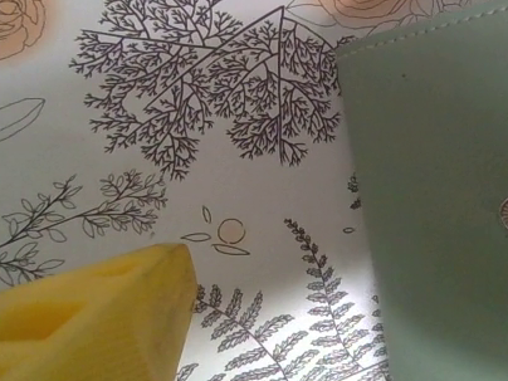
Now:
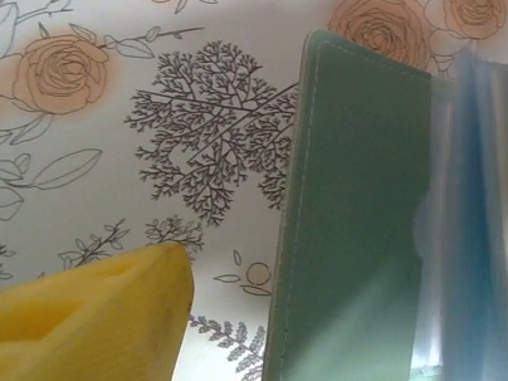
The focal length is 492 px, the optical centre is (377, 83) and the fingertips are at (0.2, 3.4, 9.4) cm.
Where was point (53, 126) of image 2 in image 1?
out of view
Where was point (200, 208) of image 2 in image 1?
[162, 159]
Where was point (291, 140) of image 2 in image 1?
[262, 80]
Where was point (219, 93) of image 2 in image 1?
[177, 30]
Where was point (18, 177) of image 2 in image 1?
out of view
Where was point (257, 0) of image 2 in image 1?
out of view
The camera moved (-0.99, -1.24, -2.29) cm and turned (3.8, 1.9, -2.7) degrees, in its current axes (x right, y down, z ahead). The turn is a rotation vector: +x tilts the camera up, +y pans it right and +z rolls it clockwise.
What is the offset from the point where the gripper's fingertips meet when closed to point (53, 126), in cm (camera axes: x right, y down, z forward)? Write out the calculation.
Same point in image 1: out of view, so can't triangulate
Depth by eye ≈ 15.3 cm
Right of the camera = (x - centre x) * depth / focal length = (53 - 377) * 15.3 / 492 = -10.1 cm
Down from the camera = (y - centre y) * depth / focal length = (126 - 83) * 15.3 / 492 = 1.3 cm
Offset = (right, down, depth) - fingertips = (-10.1, 1.3, 15.3) - (0.2, 3.4, 9.4) = (-10.3, -2.1, 5.9) cm
Is that point where the fingertips would close? no
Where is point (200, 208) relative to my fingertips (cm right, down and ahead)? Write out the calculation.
Same point in image 1: (162, 159)
Lens distortion: small
With the camera's turn undone = (162, 159) rotated by (-3.8, -1.9, 2.7) degrees = (135, 183)
Parallax in x = 135 - 200 = -65 px
Pixels from centre = 135 - 377 = -242 px
Depth = (focal length * move right - pixels from centre * move ahead) / parallax = (492 * (-0.99) - (-242) * (-2.29)) / (-65) = (-487.08 - 554.18) / (-65) = -1041.26 / (-65) = 16.0 cm
Right of the camera = (x - centre x) * depth / focal length = (200 - 377) * 16.0 / 492 = -5.8 cm
Down from the camera = (y - centre y) * depth / focal length = (208 - 83) * 16.0 / 492 = 4.1 cm
Offset = (right, down, depth) - fingertips = (-5.8, 4.1, 16.0) - (0.2, 3.4, 9.4) = (-6.0, 0.7, 6.6) cm
Is that point where the fingertips would close? no
